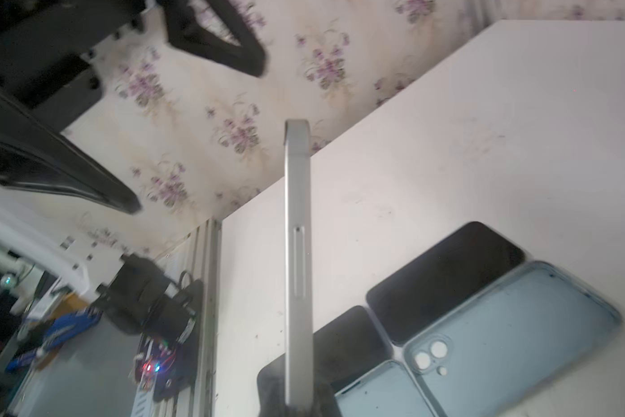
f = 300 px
* **gripper opening for the dark phone near <471, 258> (centimetres):** 6
* **length (the dark phone near <471, 258>) (centimetres):** 15
* **the phone case near <519, 331> distance from lens (centimetres):** 24
* **longest side of the phone case near <519, 331> (centimetres):** 15
